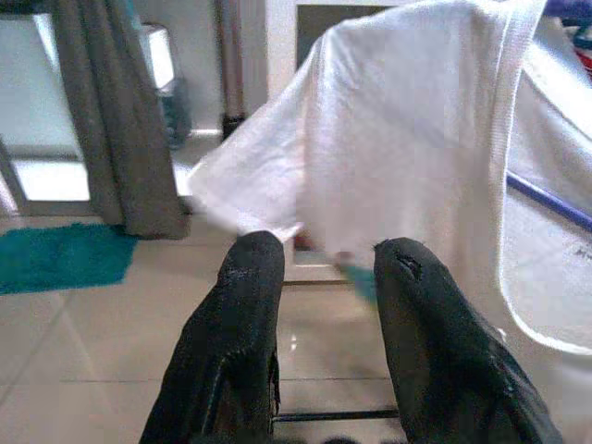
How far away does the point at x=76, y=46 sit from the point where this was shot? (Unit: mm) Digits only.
990
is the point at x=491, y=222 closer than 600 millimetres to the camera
Yes
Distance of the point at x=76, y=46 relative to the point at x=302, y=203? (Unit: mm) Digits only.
992
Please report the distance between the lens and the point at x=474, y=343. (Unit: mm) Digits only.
61
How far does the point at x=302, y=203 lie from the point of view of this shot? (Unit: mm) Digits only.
339
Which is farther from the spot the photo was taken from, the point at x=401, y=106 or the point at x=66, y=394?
point at x=66, y=394
